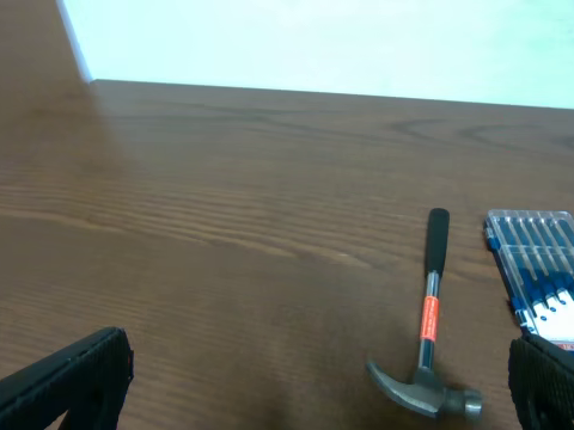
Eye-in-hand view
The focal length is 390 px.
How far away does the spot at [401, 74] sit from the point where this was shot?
54.4 cm

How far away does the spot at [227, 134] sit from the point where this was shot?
50.9 cm

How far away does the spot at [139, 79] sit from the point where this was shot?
69.9 cm

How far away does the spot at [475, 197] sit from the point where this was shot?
36.1 cm

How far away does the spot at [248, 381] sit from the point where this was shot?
23.5 cm

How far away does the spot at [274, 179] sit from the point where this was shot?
41.4 cm

